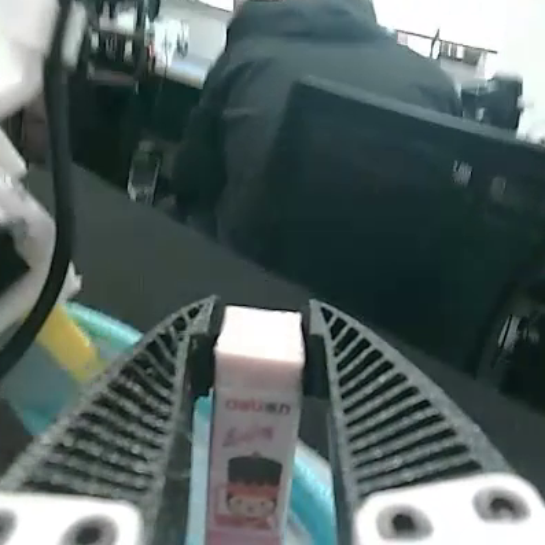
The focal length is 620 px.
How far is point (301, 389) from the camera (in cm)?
12.2
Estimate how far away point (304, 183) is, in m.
0.743
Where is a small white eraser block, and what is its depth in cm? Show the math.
Position in the image: (256, 413)
Endpoints: (209, 424), (298, 429)
Apparent size = √((298 − 209)² + (429 − 424)²) = 89 px
Physical size ≈ 1.8 cm
Depth = focal length × physical size ÷ apparent size = 620 × 1.8 ÷ 89 = 12.5 cm
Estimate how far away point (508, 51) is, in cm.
227.9
